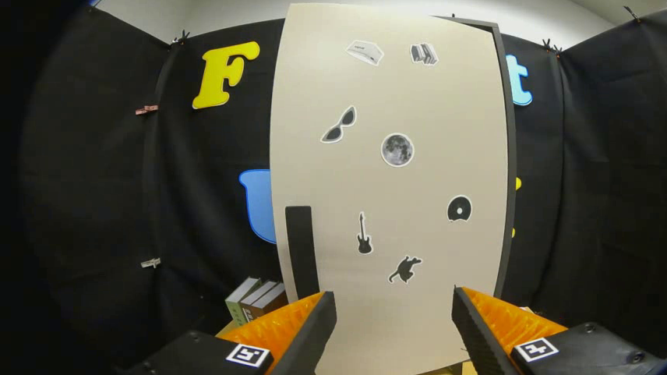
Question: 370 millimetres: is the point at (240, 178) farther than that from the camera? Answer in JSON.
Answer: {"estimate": true}

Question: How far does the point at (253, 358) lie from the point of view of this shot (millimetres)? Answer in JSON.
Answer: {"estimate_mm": 66}

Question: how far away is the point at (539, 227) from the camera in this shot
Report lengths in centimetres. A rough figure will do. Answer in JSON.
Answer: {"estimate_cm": 74}

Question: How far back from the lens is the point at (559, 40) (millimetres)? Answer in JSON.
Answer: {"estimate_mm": 687}

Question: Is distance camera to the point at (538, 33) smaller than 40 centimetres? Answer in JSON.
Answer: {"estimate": false}

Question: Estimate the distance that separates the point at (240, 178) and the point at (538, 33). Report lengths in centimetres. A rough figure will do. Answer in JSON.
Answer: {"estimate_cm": 154}

